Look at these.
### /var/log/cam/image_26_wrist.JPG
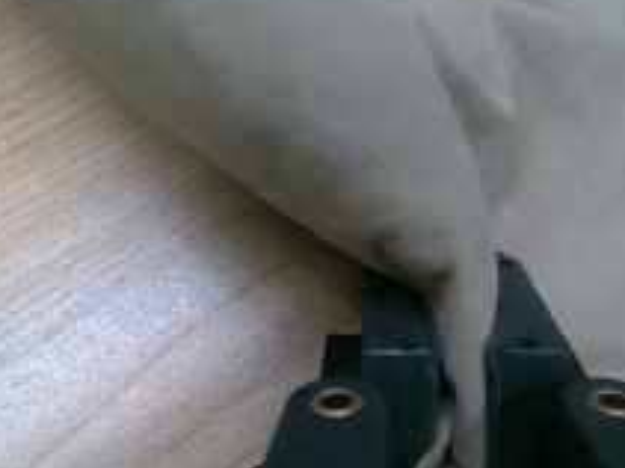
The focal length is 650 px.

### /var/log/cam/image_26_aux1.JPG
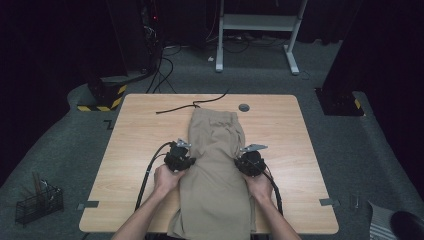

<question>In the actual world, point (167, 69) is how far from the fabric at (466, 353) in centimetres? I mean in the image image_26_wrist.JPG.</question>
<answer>5.7 cm</answer>
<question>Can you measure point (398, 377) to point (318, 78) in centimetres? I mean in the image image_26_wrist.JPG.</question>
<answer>Looks like 4.2 cm.</answer>
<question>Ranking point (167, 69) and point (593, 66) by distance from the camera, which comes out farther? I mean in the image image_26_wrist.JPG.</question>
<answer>Point (593, 66) is the more distant one.</answer>
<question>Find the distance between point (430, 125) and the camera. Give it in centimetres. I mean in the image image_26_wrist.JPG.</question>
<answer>The camera is 9.1 cm from point (430, 125).</answer>
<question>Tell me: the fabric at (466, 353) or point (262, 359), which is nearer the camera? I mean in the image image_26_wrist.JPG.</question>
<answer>Pretty sure it's the fabric at (466, 353).</answer>
